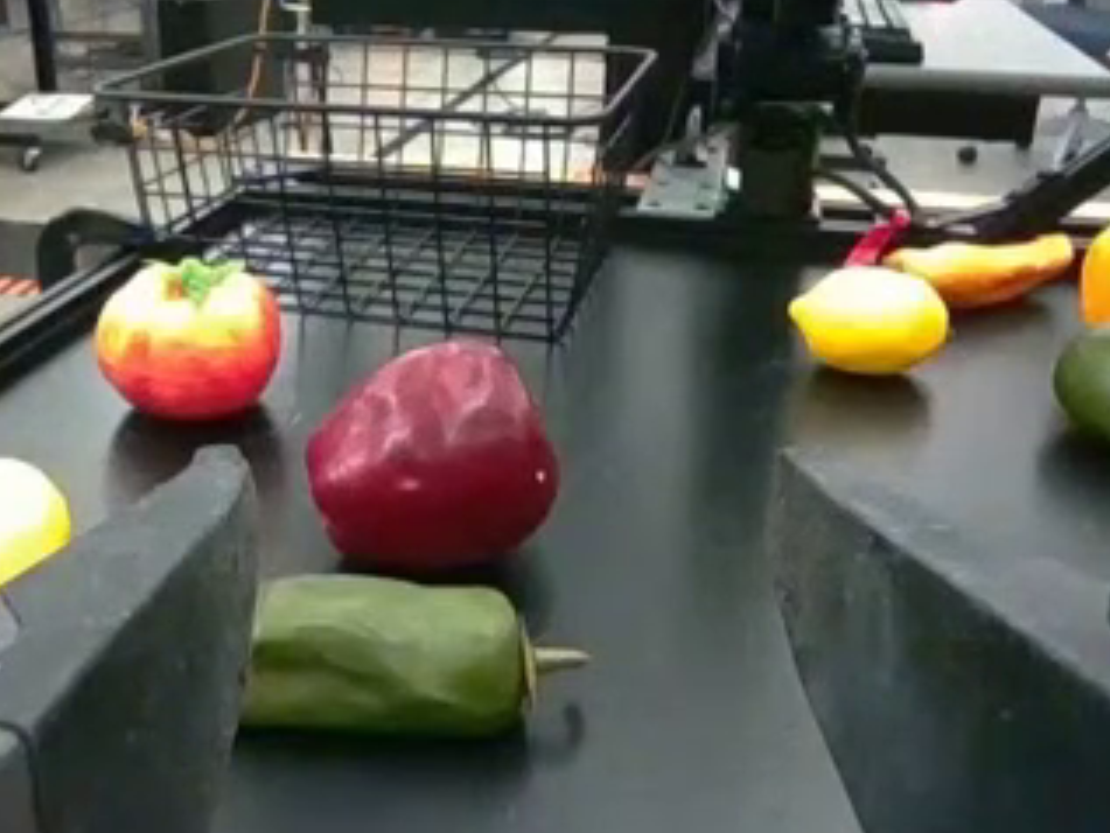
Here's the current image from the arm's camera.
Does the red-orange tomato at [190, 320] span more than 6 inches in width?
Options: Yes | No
No
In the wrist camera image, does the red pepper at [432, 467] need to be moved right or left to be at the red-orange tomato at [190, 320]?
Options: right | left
left
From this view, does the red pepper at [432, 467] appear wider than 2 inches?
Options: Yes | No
Yes
